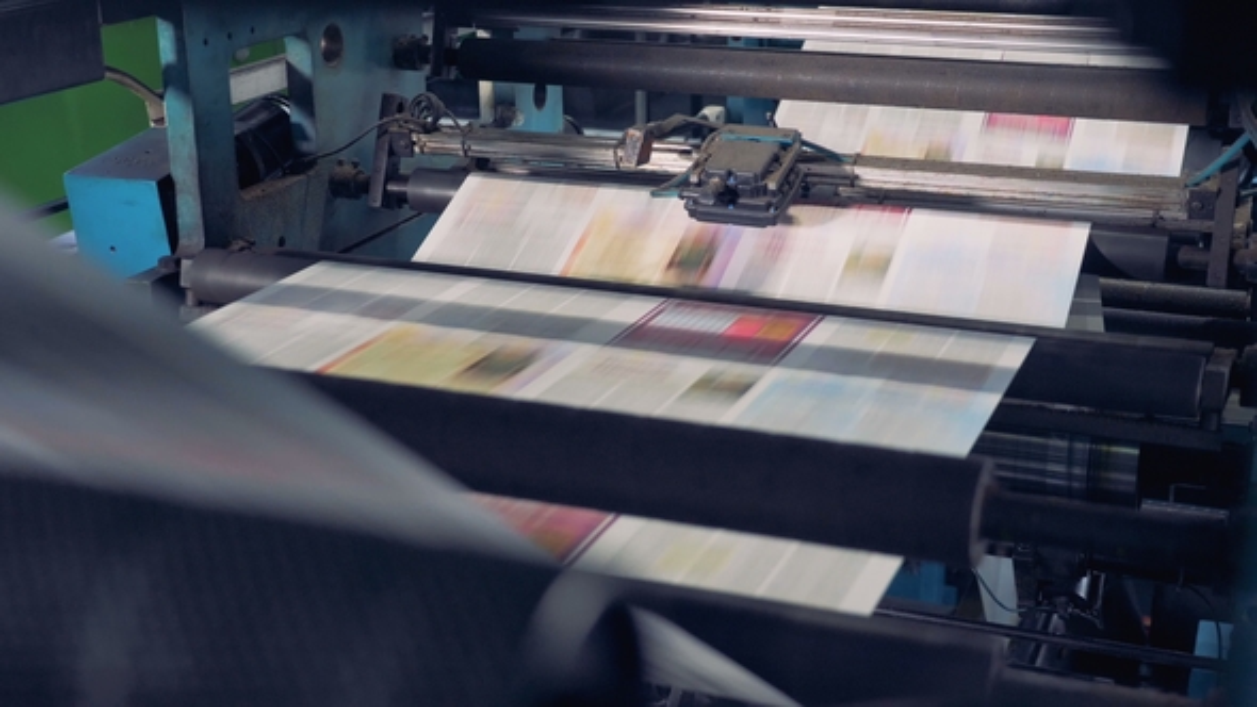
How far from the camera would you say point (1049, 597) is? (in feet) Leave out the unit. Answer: 8.6
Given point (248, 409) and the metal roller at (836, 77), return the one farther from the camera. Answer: metal roller at (836, 77)
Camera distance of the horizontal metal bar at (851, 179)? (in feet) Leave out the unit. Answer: 8.8
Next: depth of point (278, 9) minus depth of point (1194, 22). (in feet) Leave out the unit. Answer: 3.6
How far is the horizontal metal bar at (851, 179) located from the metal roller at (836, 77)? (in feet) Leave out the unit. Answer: 0.8
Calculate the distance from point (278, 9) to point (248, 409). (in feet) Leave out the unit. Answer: 5.0
